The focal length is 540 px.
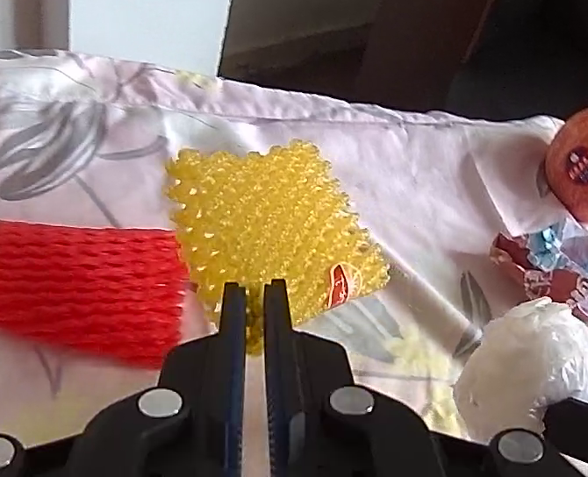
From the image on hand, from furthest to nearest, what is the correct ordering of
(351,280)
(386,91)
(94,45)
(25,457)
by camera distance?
1. (386,91)
2. (94,45)
3. (351,280)
4. (25,457)

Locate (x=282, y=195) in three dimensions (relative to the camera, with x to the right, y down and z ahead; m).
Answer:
(-0.003, -0.012, 0.156)

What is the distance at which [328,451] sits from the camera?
0.08 metres

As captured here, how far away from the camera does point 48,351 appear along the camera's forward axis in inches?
8.32

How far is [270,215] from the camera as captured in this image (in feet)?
0.49

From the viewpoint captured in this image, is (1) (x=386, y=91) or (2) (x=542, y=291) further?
(1) (x=386, y=91)

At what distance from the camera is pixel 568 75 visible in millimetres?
926

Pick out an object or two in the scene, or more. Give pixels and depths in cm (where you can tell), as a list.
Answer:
- pink floral cloth (50, 410): 19.5 cm
- crumpled wrapper (559, 270): 27.3 cm
- yellow foam net (269, 226)
- red foam net (82, 294)
- white plastic bag (528, 362): 16.1 cm

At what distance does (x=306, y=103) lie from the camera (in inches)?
13.95

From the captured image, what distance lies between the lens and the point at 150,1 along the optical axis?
0.67 m

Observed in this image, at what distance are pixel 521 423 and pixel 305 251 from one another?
0.09 metres

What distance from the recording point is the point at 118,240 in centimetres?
23.3

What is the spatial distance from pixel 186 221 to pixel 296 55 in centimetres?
135.1

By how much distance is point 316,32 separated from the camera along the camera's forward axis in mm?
1423

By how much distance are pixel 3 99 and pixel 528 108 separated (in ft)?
2.50

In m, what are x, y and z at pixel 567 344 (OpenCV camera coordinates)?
(0.089, 0.037, 0.159)

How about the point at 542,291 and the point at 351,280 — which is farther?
the point at 542,291

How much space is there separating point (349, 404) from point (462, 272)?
24.1 centimetres
